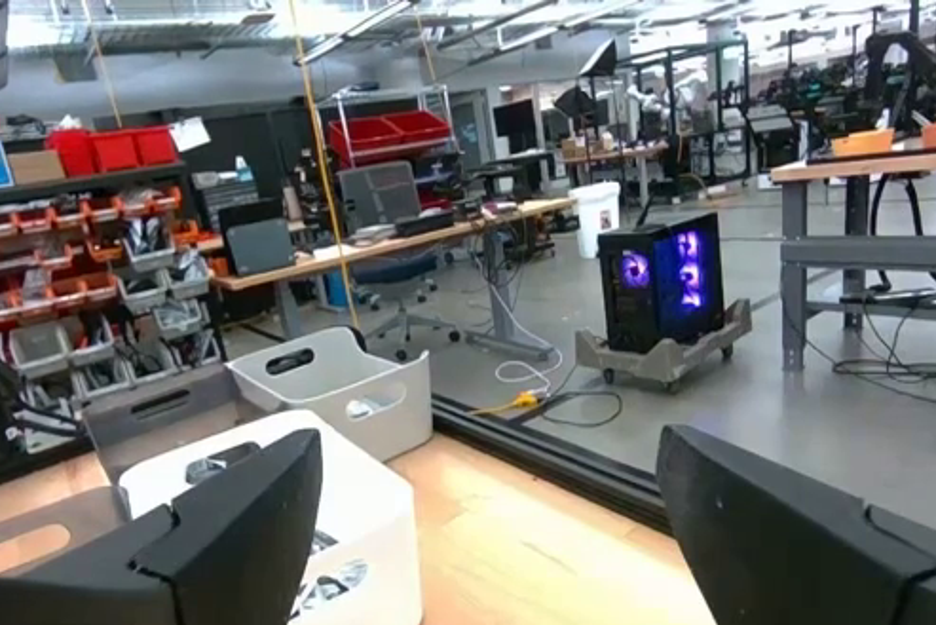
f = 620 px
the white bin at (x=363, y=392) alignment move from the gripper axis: left by 6.3 cm, down by 15.9 cm
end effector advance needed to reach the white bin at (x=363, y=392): 36.3 cm
